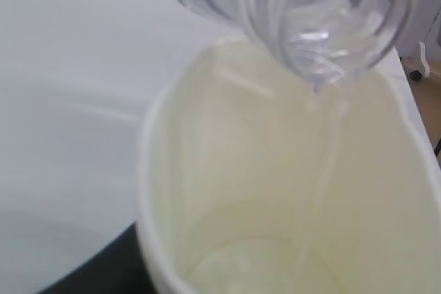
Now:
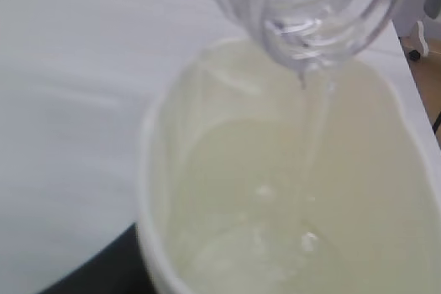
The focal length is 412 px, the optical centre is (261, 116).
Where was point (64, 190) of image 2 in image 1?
[66, 198]
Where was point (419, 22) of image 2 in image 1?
[421, 43]
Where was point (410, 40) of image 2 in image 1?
[411, 60]
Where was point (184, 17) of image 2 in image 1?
[190, 31]
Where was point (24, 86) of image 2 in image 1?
[31, 95]
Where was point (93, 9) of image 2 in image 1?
[101, 22]
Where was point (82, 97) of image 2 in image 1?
[88, 108]
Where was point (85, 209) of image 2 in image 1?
[87, 218]
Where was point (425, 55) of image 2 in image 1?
[426, 75]
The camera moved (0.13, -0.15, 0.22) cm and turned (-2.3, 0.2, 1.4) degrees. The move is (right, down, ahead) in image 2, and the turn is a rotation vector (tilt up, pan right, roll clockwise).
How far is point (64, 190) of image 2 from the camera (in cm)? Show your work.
Same point in image 1: (66, 198)
Lens distortion: small
With the camera's turn undone = (66, 198) rotated by (2.3, -0.2, -1.4) degrees = (68, 186)
Parallax in x = 68 - 64 = 4 px, too small to triangulate
Depth: about 21.2 cm
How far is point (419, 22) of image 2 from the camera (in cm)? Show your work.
Same point in image 1: (421, 43)
Lens distortion: small
With the camera's turn undone = (421, 43) rotated by (2.3, -0.2, -1.4) degrees = (419, 22)
Parallax in x = 419 - 419 = 0 px, too small to triangulate
Depth: about 192.6 cm
